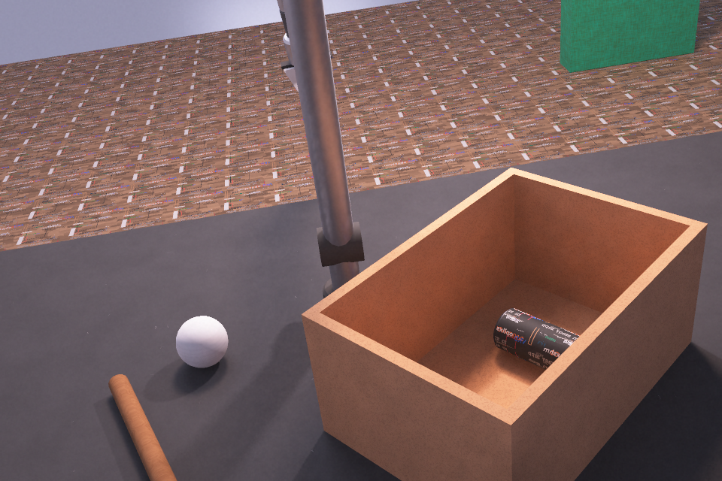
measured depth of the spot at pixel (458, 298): 1.019 metres
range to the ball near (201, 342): 0.994 metres
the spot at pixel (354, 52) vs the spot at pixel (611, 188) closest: The spot at pixel (611, 188)
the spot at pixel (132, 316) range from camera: 1.151 metres
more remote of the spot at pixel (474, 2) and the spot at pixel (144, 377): The spot at pixel (474, 2)
